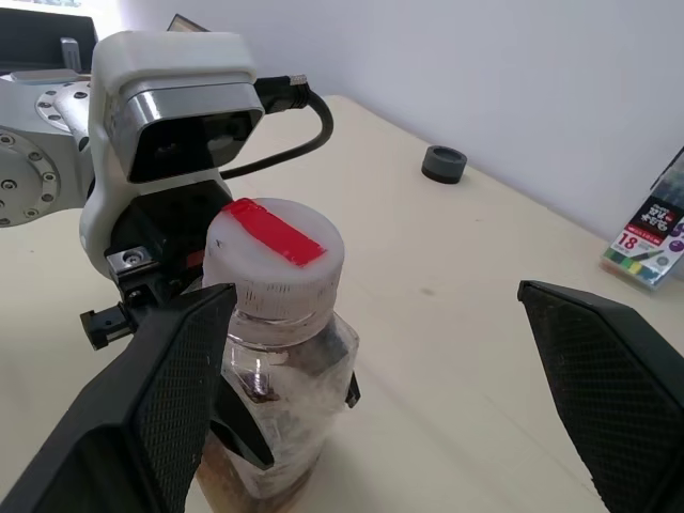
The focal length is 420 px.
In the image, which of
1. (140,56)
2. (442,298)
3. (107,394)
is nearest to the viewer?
(107,394)

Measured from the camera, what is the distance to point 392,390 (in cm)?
30.7

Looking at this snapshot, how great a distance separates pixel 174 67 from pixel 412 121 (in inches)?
27.81

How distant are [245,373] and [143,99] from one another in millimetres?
87

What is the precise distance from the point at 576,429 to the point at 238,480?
0.539ft

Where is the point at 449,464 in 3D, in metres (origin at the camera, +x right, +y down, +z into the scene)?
(0.071, 0.132, 0.268)

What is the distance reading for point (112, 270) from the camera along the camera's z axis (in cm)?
15.4

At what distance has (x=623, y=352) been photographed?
0.07 meters

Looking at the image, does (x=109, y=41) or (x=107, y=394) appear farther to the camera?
(x=109, y=41)

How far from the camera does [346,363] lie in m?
0.15

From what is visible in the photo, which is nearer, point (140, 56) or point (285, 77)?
point (140, 56)

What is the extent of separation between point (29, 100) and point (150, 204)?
0.286ft

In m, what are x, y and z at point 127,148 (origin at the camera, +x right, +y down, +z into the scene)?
(-0.064, -0.033, 0.127)

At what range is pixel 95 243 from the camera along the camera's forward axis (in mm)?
170

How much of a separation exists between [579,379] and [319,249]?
7.7cm

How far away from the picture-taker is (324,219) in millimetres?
143

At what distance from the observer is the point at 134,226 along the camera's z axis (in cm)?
16.0

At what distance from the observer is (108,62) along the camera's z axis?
0.12 metres

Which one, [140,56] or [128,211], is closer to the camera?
[140,56]

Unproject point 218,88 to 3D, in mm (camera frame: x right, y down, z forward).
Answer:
(-37, -52, 129)

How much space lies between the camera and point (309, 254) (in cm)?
12.7

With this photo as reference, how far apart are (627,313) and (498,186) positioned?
636 millimetres

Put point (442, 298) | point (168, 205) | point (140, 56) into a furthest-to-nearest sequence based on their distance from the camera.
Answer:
1. point (442, 298)
2. point (168, 205)
3. point (140, 56)
